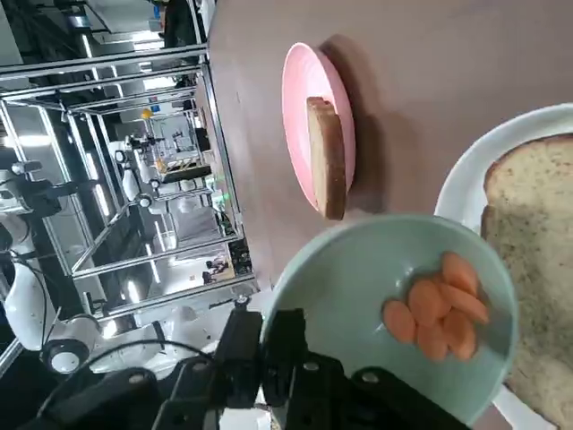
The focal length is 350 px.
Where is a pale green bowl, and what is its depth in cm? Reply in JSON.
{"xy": [359, 266], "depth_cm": 17.2}
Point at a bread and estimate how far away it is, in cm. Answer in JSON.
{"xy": [528, 214], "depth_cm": 15.7}
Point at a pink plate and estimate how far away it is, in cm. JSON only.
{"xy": [309, 73], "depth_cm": 40.9}
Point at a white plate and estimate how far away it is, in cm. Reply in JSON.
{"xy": [462, 201], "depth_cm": 20.8}
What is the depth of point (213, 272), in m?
7.010
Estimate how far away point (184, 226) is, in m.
7.464
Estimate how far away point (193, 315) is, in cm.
120.0
